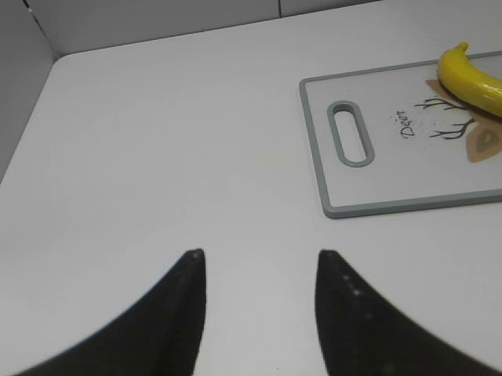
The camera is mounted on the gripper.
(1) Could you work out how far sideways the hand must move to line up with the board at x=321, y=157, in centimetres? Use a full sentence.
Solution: In the left-right direction, the board at x=321, y=157 is displaced from the claw by 7.3 centimetres right.
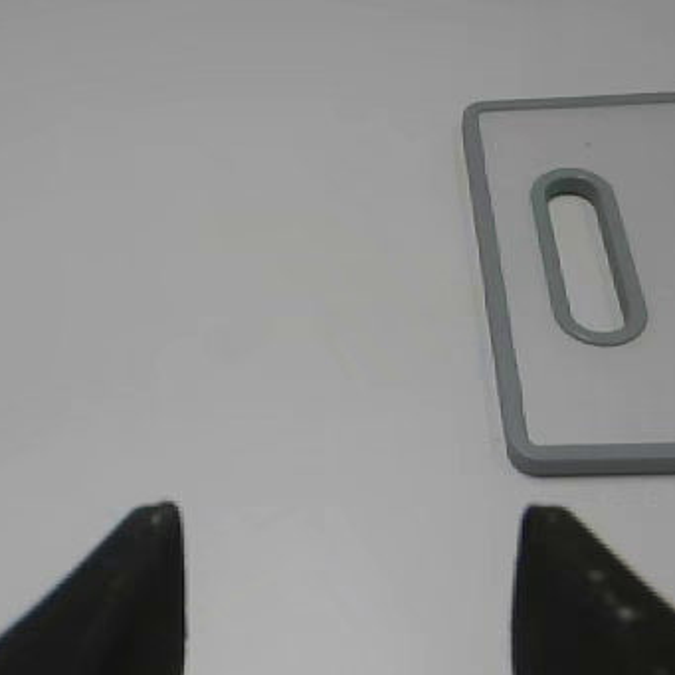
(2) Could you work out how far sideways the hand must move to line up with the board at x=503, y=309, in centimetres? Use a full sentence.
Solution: In the left-right direction, the board at x=503, y=309 is displaced from the claw by 7.4 centimetres right.
